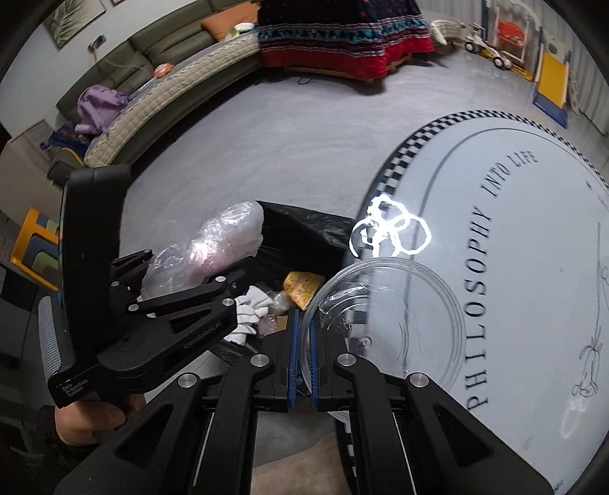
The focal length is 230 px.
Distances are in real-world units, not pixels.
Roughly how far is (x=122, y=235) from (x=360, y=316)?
1.348 metres

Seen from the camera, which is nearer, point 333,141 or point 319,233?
point 319,233

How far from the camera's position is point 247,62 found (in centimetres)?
115.8

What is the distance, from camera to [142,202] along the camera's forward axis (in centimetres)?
106.6

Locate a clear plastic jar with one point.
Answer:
[385,324]

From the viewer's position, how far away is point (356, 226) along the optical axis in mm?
232

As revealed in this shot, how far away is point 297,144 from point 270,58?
88.2 centimetres

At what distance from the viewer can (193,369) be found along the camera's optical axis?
0.622 meters

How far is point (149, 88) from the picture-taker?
90.3cm

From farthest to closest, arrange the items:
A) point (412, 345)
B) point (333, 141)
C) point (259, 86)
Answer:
1. point (259, 86)
2. point (333, 141)
3. point (412, 345)

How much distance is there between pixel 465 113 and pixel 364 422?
0.452m

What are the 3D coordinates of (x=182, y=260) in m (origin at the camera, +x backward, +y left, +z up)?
(-0.152, 0.088, -0.003)

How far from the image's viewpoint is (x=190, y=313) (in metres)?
0.110

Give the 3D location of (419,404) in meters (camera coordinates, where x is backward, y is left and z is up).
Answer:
(-0.055, -0.035, -0.045)

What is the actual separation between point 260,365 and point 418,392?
5.6 centimetres

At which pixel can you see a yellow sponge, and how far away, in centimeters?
(302, 291), 55.7 centimeters

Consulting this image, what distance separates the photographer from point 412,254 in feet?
0.677

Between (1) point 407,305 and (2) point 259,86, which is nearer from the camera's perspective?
(1) point 407,305

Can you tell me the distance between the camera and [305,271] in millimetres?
586
